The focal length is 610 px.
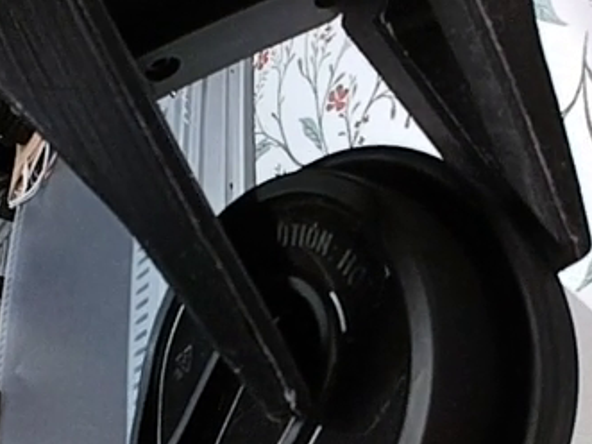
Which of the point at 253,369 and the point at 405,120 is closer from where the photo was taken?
the point at 253,369

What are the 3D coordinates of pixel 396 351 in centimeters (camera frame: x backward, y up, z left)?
(-7.7, -1.7, -1.3)

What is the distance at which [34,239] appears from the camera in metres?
0.658

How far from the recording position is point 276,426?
0.089 meters

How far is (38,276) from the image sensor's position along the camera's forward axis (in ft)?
1.985

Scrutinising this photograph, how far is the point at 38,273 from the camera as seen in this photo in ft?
2.000

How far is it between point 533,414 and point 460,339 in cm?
1.3

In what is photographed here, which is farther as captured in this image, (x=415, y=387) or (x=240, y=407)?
(x=240, y=407)

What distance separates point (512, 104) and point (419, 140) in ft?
0.582

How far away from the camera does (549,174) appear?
3.17 inches

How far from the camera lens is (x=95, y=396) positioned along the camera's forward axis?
418 millimetres

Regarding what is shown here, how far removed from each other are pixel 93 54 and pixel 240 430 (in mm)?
63

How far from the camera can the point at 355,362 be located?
82mm

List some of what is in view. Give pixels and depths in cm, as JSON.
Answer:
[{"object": "whole lid", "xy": [471, 412], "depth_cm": 7.0}]

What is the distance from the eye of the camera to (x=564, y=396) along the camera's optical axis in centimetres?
7.1

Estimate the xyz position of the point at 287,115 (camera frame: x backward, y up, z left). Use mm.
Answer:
(-337, 59, 5)

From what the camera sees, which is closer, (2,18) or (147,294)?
(2,18)

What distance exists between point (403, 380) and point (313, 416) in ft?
0.051
